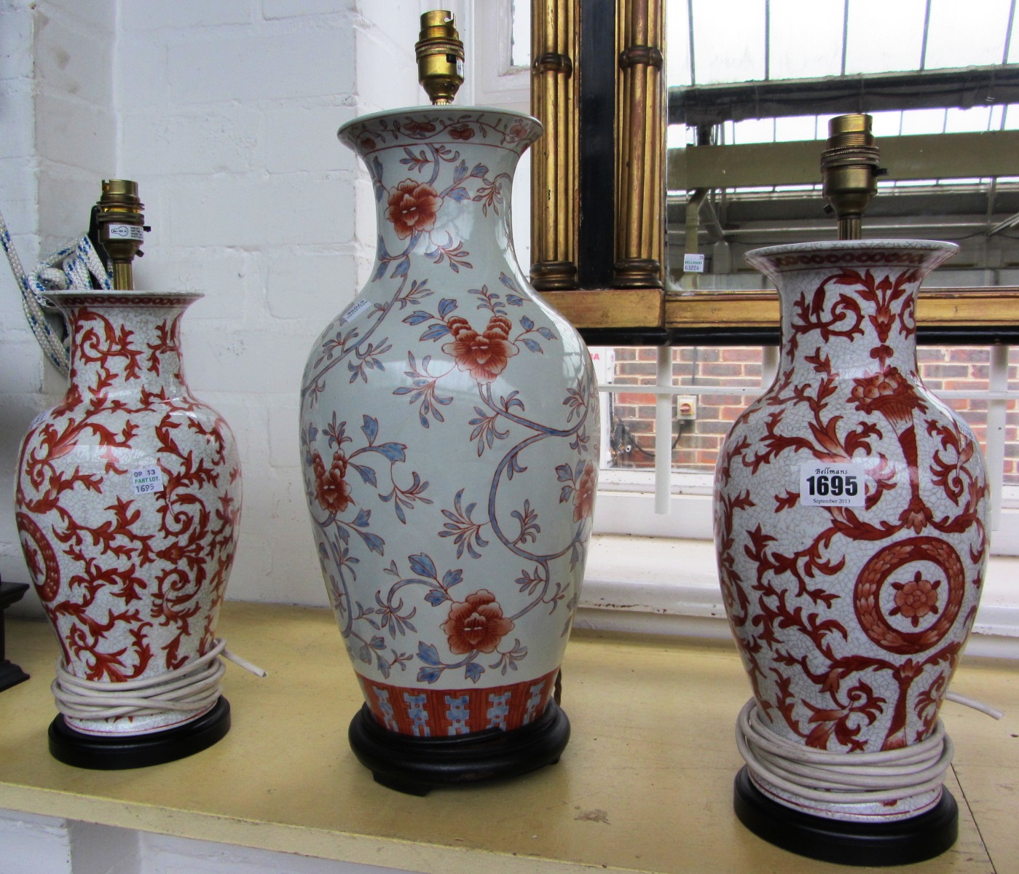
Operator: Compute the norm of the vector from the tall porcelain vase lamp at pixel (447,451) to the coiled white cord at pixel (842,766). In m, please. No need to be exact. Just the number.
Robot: 0.32
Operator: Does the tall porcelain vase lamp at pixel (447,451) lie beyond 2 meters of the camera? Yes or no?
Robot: No.
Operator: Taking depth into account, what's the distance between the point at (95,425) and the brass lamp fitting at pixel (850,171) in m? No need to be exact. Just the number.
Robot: 0.56
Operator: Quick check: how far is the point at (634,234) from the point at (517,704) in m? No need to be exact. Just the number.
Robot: 0.47
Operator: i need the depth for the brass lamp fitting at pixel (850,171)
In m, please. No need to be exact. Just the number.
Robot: 0.92
